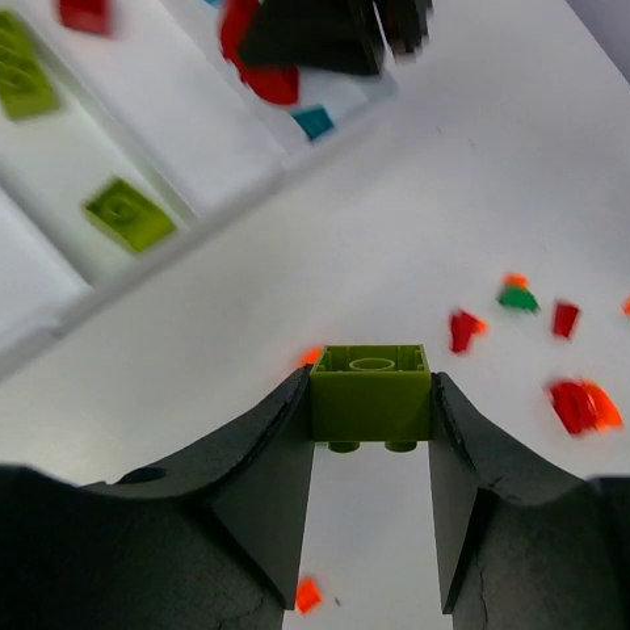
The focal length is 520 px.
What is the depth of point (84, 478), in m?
0.31
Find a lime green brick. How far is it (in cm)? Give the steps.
Position in the image: (120, 210)
Endpoints: (99, 193), (158, 241)
Span in pixels = sqrt((158 - 99)**2 + (241 - 193)**2) = 76 px
Actual span ~ 4.7 cm
Depth = focal length * actual span / span in pixels = 520 * 4.7 / 76 = 32.2 cm
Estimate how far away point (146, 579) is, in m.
0.05
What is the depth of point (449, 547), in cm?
9.1
